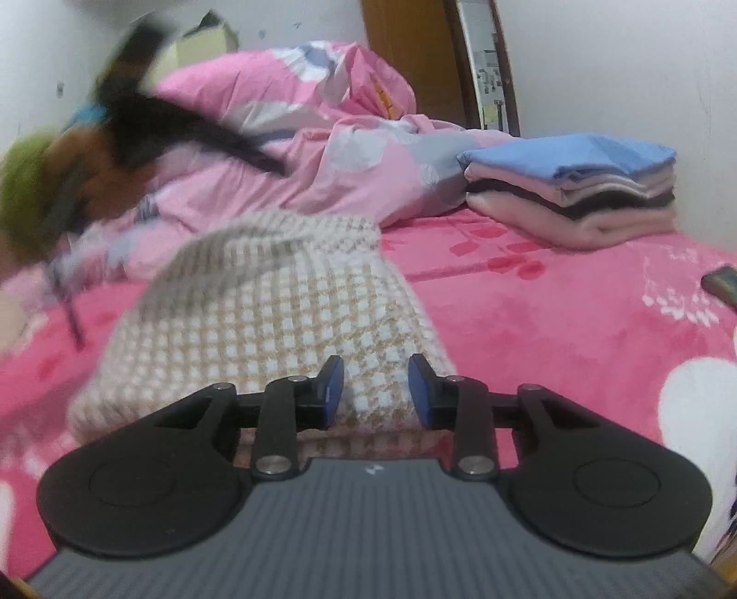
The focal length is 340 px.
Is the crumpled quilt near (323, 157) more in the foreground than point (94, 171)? No
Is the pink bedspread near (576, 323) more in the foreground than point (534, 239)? Yes
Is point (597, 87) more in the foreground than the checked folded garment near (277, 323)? No
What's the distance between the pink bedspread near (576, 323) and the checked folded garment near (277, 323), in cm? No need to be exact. 21 cm
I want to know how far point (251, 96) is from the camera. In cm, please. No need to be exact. 64 cm
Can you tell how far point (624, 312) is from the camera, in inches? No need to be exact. 9 in
